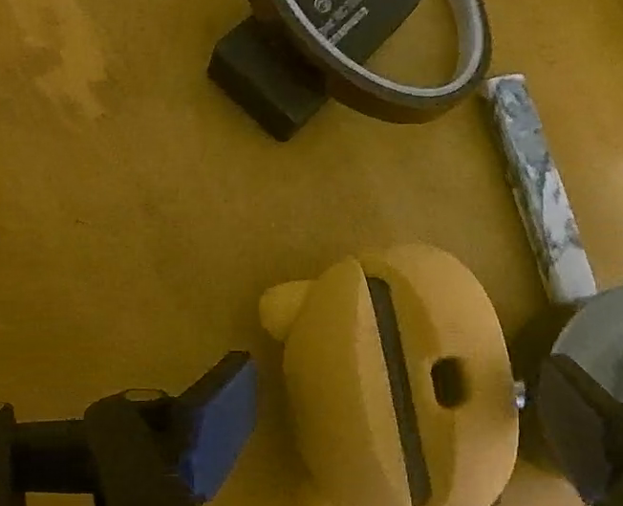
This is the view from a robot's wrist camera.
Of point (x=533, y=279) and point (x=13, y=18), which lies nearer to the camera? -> Point (x=13, y=18).
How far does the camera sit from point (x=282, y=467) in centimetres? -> 18.0 centimetres.
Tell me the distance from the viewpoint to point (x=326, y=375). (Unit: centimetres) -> 15.8 centimetres.
